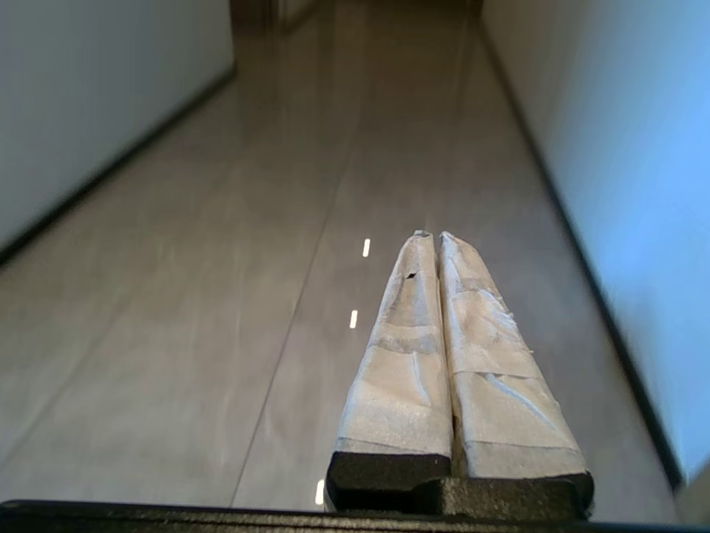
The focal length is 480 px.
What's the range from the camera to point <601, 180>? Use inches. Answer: About 53.4 in
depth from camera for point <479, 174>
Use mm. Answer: About 1914 mm
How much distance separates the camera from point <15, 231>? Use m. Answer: About 1.325 m
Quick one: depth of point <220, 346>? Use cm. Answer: About 110.7 cm
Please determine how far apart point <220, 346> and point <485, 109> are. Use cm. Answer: About 203.5 cm
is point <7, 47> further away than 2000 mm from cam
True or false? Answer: False
